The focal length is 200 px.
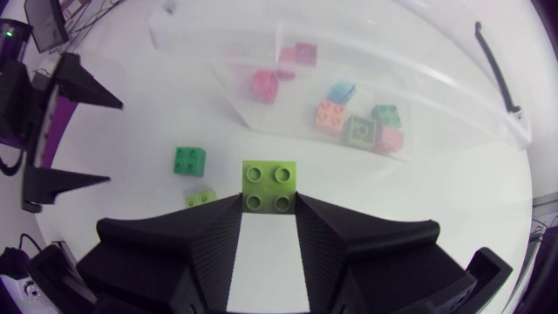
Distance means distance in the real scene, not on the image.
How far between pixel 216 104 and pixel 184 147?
7.4cm

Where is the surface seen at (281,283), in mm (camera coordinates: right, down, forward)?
(11, 153, 185)

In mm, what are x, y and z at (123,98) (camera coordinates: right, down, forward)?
(-253, -84, 264)

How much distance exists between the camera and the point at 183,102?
0.832ft

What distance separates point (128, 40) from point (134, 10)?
165 millimetres

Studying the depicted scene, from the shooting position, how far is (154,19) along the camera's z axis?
6.9 cm

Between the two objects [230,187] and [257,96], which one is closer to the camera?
[257,96]

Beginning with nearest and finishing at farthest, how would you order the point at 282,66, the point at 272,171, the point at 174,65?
the point at 282,66
the point at 272,171
the point at 174,65

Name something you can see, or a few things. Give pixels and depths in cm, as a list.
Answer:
- orange brick (329, 113): 14.6 cm
- container (418, 96): 7.5 cm
- held brick (269, 186): 10.6 cm
- blue brick (341, 90): 10.2 cm

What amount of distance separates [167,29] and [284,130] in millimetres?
161

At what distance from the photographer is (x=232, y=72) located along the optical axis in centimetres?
10.6

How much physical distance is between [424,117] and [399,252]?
0.098 metres

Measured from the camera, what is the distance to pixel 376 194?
0.210 meters

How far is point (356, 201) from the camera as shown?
20.9 cm

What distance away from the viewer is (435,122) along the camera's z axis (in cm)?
9.8

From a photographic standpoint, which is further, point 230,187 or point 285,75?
point 230,187

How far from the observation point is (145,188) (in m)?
0.219

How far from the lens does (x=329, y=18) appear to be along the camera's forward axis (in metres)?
0.203
